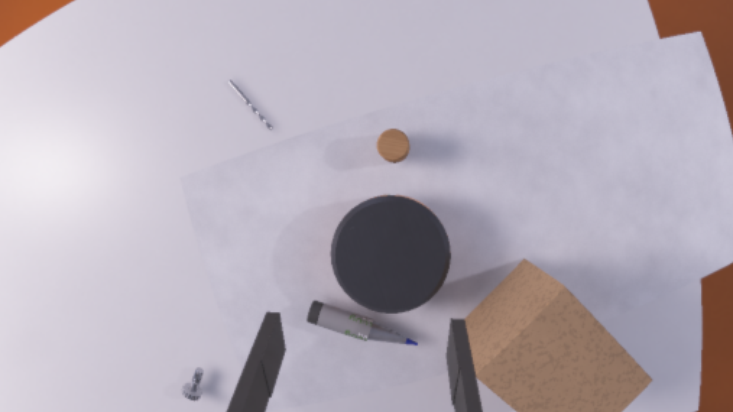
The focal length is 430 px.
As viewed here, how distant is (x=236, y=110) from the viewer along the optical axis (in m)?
0.34

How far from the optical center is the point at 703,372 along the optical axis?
89.2 centimetres

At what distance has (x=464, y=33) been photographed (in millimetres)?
314

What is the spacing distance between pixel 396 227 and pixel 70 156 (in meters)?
0.33

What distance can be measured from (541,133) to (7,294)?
1.956 feet

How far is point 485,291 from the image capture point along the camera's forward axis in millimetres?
323

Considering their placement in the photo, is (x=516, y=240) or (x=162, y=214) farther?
(x=162, y=214)

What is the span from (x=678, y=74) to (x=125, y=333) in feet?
1.87

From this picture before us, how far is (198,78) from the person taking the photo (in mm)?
339

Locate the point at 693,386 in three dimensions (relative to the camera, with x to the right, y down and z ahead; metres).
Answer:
(0.316, 0.181, 0.306)

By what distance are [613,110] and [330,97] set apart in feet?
0.76

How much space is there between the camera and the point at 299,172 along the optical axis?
333 mm

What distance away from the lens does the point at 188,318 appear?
35.2 centimetres

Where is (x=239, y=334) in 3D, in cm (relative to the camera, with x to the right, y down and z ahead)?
(-11.0, 11.0, 34.7)

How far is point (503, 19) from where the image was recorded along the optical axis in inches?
12.18

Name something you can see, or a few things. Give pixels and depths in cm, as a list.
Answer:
- cylinder [393,145]: 29.6 cm
- bolt [194,386]: 34.2 cm
- box [551,359]: 22.8 cm
- marker [352,324]: 31.7 cm
- can [391,253]: 29.4 cm
